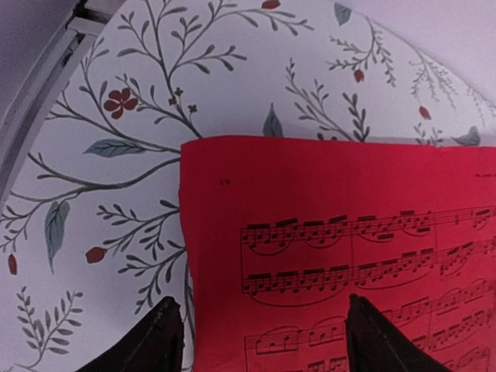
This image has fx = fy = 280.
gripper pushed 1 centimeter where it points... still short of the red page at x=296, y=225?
yes
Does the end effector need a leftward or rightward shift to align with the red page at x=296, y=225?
right
